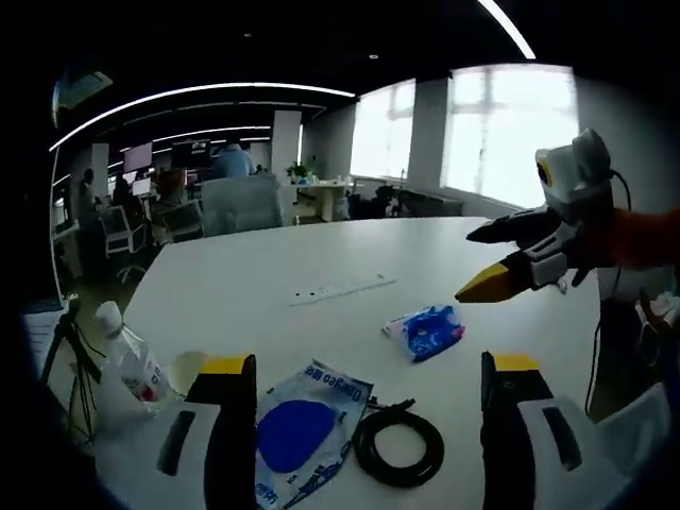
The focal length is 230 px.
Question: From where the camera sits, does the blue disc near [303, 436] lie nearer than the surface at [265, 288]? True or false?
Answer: true

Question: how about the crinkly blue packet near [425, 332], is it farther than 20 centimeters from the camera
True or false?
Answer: true

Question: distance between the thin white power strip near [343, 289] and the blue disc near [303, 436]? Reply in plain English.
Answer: From the thin white power strip near [343, 289] to the blue disc near [303, 436] it is 36.3 centimeters.

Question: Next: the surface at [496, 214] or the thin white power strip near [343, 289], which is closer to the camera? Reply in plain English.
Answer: Between the surface at [496, 214] and the thin white power strip near [343, 289], the one closer to the camera is the thin white power strip near [343, 289].

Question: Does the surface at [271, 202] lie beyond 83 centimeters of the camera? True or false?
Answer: true

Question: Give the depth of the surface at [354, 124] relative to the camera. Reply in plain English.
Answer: The surface at [354, 124] has a depth from the camera of 406.4 centimeters.

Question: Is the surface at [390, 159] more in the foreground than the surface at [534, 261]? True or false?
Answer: false

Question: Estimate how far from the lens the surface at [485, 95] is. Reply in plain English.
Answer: As far as I can tell, the surface at [485, 95] is 184.4 centimeters from the camera.

